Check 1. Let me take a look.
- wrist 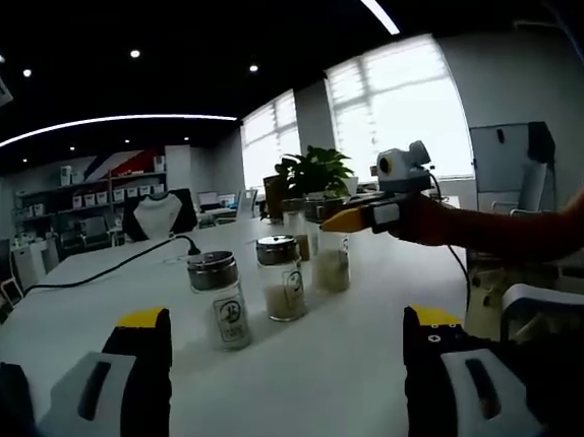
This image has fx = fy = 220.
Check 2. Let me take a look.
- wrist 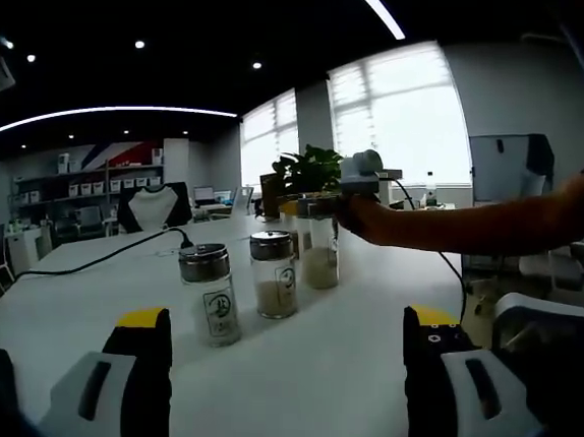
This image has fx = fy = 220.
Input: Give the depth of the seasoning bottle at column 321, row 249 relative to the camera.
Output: 26.9 cm.
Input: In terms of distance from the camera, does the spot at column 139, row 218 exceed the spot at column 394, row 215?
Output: Yes
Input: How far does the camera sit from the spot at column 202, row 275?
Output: Somewhere near 15.1 cm.
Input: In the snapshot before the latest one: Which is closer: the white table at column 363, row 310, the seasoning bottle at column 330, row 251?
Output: The closer one is the white table.
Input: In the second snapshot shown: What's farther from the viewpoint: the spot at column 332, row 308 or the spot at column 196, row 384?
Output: The spot at column 332, row 308 is farther.
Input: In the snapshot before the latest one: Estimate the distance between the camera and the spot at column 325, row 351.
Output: 15.5 cm, roughly.
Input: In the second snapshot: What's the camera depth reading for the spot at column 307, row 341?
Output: Somewhere near 16.8 cm.
